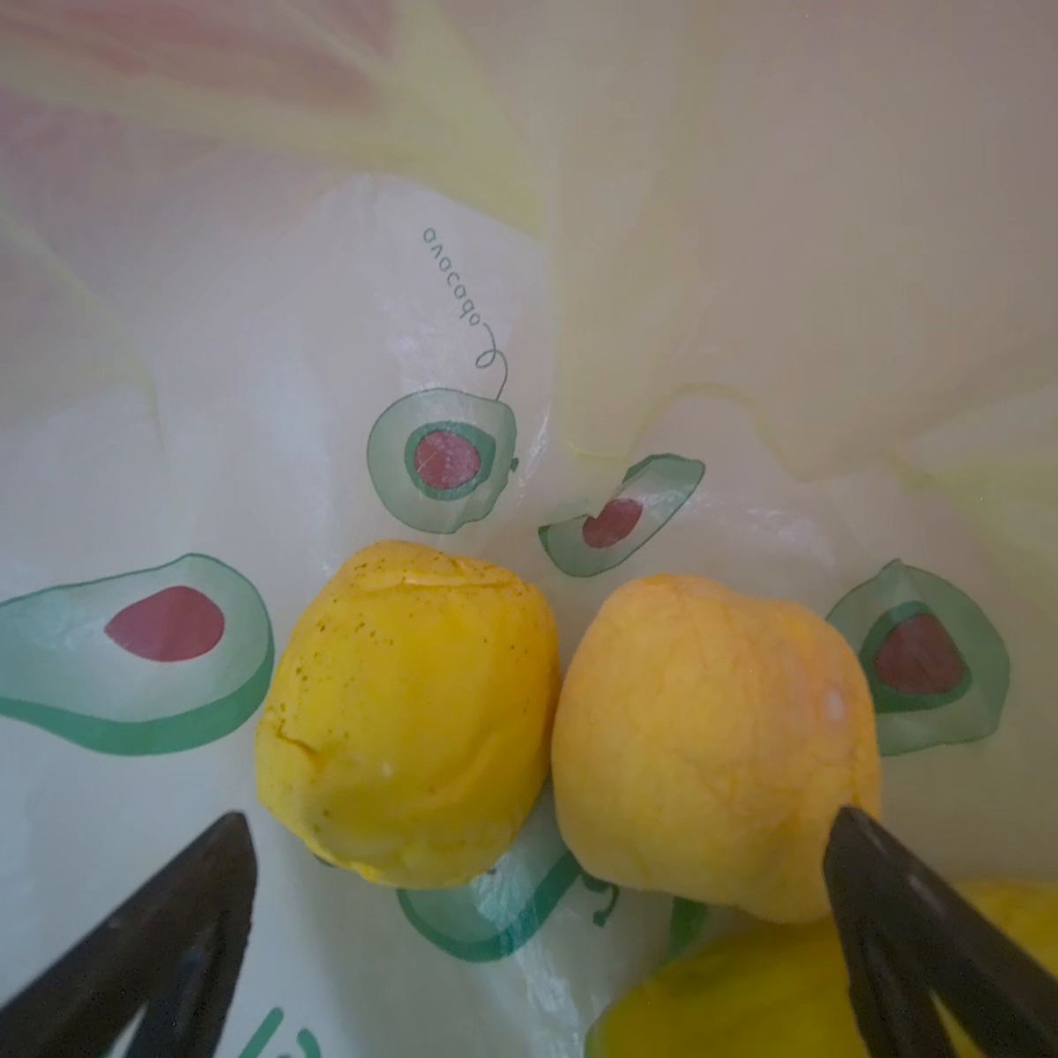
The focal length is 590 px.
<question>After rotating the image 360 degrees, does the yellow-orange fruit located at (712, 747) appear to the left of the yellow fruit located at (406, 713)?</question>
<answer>no</answer>
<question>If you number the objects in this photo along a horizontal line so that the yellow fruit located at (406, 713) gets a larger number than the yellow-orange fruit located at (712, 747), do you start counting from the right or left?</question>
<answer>right</answer>
